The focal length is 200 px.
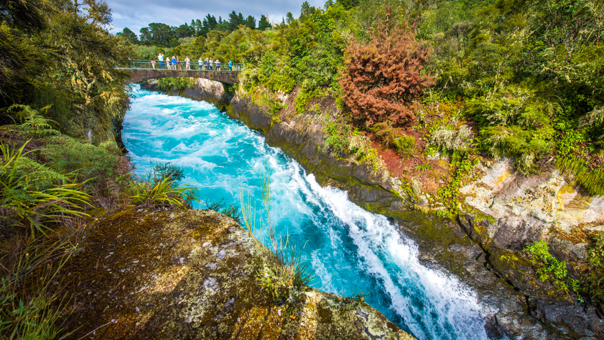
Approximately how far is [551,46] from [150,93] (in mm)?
39053

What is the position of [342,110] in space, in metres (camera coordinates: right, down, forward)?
(2.05, -2.98, 10.26)

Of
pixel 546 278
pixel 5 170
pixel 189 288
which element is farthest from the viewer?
pixel 546 278

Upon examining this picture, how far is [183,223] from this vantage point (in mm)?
2809

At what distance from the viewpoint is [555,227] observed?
18.4ft

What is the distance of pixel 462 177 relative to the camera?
22.7 feet

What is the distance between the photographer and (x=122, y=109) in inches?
384

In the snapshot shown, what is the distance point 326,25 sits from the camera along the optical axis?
13.5 metres

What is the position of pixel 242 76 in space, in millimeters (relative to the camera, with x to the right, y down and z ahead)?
(-4793, -7494, 16438)

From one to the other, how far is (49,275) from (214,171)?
30.1ft

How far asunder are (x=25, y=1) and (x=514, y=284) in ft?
43.7

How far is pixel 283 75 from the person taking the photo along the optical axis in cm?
1381

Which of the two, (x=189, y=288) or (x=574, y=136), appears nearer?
(x=189, y=288)

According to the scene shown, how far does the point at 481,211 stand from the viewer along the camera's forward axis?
6.43m

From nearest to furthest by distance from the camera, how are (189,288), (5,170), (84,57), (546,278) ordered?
(189,288) → (5,170) → (546,278) → (84,57)

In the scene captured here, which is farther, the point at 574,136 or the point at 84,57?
the point at 84,57

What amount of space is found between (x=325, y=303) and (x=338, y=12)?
682 inches

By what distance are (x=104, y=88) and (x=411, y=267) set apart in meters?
13.6

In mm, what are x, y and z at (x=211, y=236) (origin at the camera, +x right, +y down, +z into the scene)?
(-1179, 862, 2646)

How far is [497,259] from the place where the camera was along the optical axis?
586 cm

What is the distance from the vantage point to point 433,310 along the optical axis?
18.0 feet

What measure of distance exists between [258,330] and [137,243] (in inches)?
70.7

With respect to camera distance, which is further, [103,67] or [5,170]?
[103,67]
